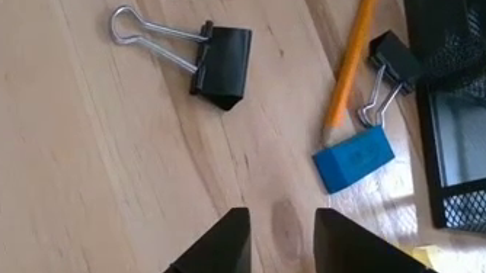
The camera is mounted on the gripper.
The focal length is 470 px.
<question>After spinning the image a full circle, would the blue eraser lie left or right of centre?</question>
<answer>Right.</answer>
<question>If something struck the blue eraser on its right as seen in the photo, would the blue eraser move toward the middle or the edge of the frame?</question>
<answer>The middle.</answer>
